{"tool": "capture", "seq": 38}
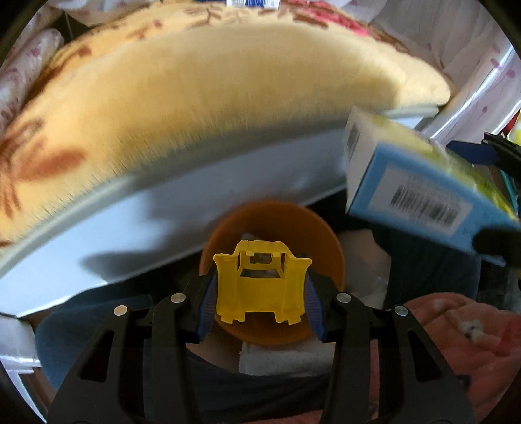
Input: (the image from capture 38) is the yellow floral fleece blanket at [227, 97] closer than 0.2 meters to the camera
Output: Yes
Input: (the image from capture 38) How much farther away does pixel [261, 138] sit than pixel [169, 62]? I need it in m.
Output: 0.069 meters
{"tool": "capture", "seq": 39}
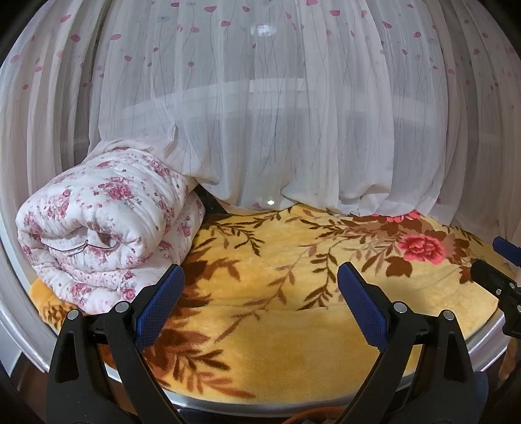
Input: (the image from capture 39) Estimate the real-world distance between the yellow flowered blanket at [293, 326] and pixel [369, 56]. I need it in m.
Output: 0.856 meters
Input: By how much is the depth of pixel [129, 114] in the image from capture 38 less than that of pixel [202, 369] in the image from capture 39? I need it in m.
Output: 0.138 meters
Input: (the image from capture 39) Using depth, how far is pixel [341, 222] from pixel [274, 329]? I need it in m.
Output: 0.493 meters
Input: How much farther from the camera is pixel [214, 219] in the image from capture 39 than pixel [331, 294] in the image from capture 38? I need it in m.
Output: 0.670 meters
